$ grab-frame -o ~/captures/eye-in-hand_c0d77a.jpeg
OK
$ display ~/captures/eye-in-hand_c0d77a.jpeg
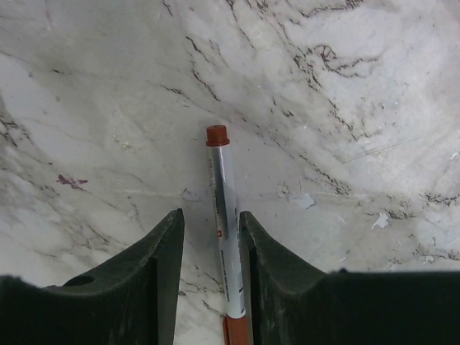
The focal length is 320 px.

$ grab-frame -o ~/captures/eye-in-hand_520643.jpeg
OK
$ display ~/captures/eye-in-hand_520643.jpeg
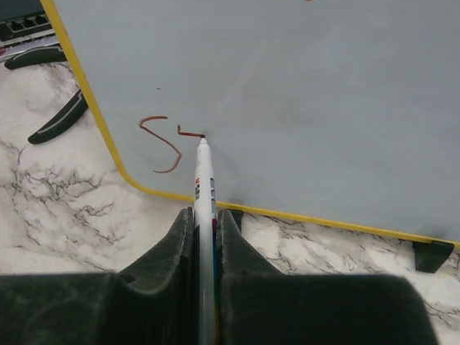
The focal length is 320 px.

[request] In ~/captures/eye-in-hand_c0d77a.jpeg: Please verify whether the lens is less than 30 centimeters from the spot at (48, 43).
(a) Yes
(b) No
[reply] a
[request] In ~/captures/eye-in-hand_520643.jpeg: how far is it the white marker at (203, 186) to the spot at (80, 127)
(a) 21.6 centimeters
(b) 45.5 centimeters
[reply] a
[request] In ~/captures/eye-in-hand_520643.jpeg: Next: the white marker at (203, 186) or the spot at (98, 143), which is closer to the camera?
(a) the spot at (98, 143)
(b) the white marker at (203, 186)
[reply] b
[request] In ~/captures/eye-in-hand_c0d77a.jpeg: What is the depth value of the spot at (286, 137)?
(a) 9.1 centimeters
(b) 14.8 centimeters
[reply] b
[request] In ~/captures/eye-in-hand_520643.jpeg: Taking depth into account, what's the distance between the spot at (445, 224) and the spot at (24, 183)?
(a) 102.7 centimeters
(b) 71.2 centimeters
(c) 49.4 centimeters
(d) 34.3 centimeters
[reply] d
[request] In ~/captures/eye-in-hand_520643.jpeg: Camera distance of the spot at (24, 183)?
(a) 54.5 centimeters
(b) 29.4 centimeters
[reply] b
